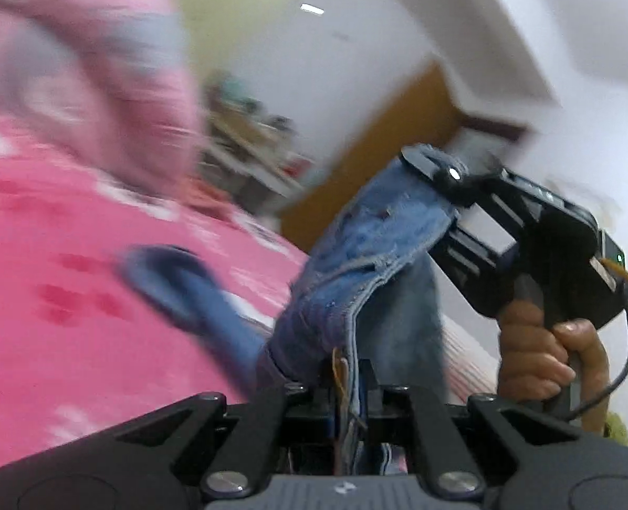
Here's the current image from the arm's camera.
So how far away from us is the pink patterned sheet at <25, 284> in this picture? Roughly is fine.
The pink patterned sheet at <25, 284> sits about 1 foot away.
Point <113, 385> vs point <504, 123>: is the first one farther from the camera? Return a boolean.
false
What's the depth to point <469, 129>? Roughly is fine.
It's about 10 feet away.
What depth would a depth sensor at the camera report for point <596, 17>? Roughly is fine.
Around 6 feet.
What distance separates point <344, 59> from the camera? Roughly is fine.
Close to 8 feet.
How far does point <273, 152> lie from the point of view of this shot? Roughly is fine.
Point <273, 152> sits about 8 feet away.
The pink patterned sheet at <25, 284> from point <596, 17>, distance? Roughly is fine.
Around 10 feet, point to point.
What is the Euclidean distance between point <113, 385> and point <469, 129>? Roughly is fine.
~11 feet
